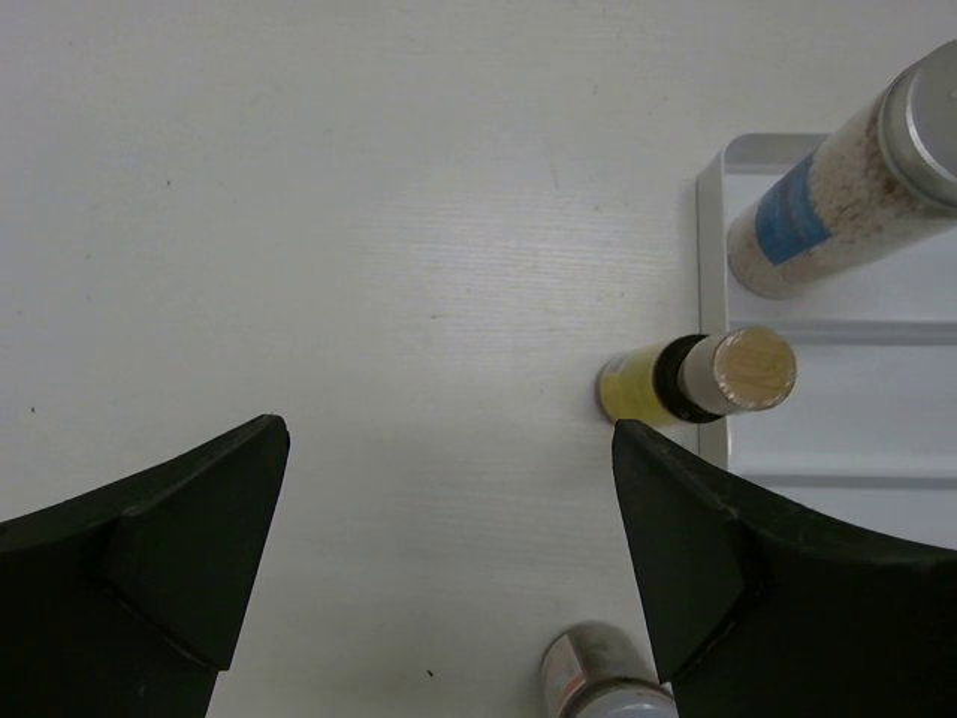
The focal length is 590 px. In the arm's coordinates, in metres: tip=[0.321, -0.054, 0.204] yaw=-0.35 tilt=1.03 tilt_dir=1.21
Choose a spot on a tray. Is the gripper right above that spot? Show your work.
Tray: pixel (859, 448)
Going straight down, the gripper lands at: (454, 441)
Gap right in the image ≈ 0.229 m
Gap up in the image ≈ -0.003 m
Image right, in the arm's axes = (cos(yaw), sin(yaw)) = (cos(-0.35), sin(-0.35)) = (0.939, -0.343)
Image up, in the arm's axes = (-sin(yaw), cos(yaw)) = (0.343, 0.939)
Move = gap right × image right + gap up × image up = 0.229 × (0.939, -0.343) + (-0.003) × (0.343, 0.939) = (0.214, -0.081) m
Goal = tip + move = (0.321, -0.054) + (0.214, -0.081) = (0.535, -0.135) m
Distance to move = √(0.214² + (-0.081)²) = 0.229 m
Lined up (within 0.02 m)? 0.229 ≥ 0.02, so no
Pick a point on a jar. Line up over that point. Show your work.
Jar: pixel (872, 193)
Going straight down, the gripper lands at: (454, 441)
Gap right in the image ≈ 0.160 m
Gap up in the image ≈ 0.092 m
Image right, in the arm's axes = (cos(yaw), sin(yaw)) = (cos(-0.35), sin(-0.35)) = (0.939, -0.343)
Image up, in the arm's axes = (-sin(yaw), cos(yaw)) = (0.343, 0.939)
Move = gap right × image right + gap up × image up = 0.160 × (0.939, -0.343) + 0.092 × (0.343, 0.939) = (0.182, 0.032) m
Goal = tip + move = (0.321, -0.054) + (0.182, 0.032) = (0.503, -0.022) m
Distance to move = √(0.182² + 0.032²) = 0.185 m
Already lined up (within 0.02 m)? 0.185 ≥ 0.02, so no
